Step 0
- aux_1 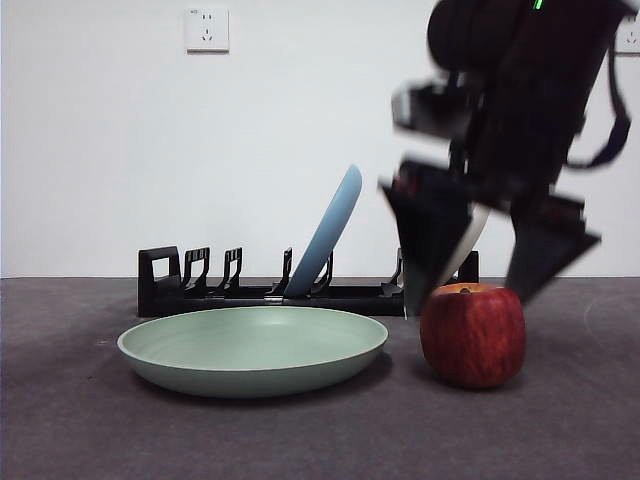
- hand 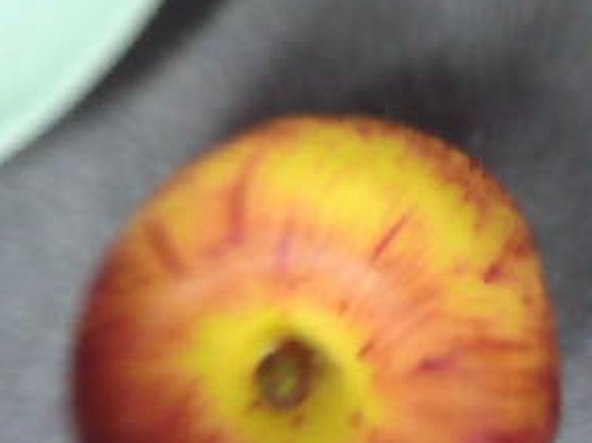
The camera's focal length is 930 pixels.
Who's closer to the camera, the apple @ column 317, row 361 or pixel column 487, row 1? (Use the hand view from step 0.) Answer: apple @ column 317, row 361
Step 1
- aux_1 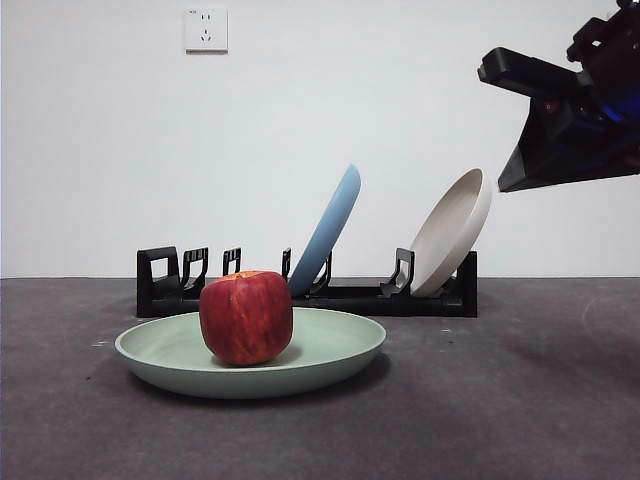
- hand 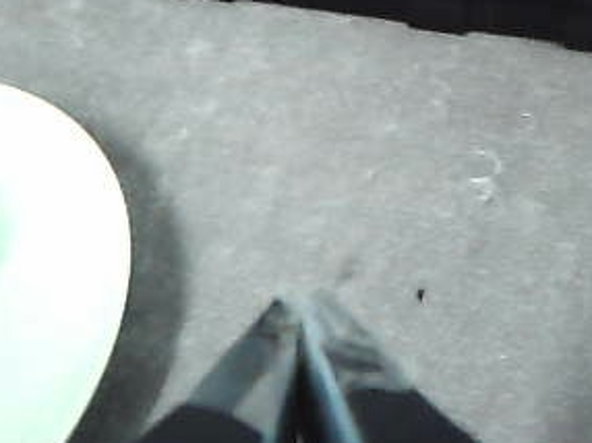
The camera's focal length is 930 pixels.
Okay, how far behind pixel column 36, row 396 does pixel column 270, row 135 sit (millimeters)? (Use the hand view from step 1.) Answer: 54
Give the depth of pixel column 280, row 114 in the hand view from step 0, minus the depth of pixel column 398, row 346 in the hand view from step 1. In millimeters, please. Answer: -104
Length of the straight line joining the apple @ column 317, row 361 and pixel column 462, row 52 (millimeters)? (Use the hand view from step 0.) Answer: 80
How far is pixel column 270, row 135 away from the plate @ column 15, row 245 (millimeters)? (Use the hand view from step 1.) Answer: 97
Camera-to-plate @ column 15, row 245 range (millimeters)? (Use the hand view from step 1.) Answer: 319
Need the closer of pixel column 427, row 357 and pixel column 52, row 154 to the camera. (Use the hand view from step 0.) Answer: pixel column 427, row 357
